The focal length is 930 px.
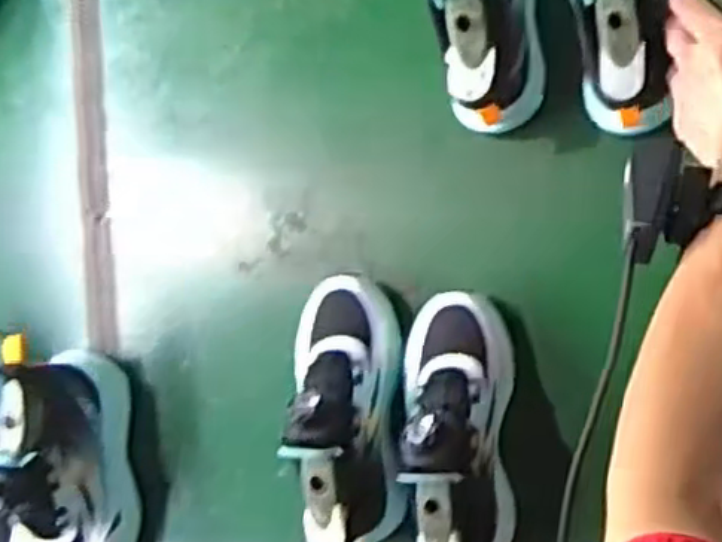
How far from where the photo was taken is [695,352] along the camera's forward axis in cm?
42.1

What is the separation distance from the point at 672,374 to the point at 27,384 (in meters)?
0.567

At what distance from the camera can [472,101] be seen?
25.98 inches

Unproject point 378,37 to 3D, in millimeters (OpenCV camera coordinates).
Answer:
(20, -192, 808)

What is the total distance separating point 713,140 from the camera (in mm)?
581

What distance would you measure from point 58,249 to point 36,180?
69 millimetres

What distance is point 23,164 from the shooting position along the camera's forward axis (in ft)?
3.190

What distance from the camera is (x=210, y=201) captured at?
0.839 metres

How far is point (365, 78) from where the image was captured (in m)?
0.811

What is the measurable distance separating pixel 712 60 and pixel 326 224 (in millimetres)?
350

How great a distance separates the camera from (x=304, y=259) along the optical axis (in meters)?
0.810

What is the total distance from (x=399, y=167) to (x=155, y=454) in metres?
0.335

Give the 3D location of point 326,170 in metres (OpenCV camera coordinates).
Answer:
(-0.025, -0.083, 0.818)

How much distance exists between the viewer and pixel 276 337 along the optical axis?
0.810 m

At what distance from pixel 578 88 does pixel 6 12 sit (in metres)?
0.557

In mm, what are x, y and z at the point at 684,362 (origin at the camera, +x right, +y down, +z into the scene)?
(152, 43, 417)

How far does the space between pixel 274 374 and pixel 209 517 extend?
141 millimetres

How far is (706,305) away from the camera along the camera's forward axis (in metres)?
0.438
